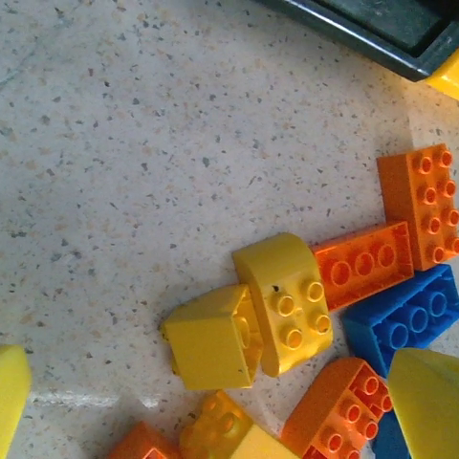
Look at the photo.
**Question:** If a hook dragged the orange brick seen at <418, 188> horizontally until it lined up with the picture's centre, would it move right or left?
[a] right [b] left
**Answer:** b

**Question:** For a grab at the centre of this view, which way would the grab be too far relative to the blue brick seen at <405, 316>, left or right?
[a] left [b] right
**Answer:** a

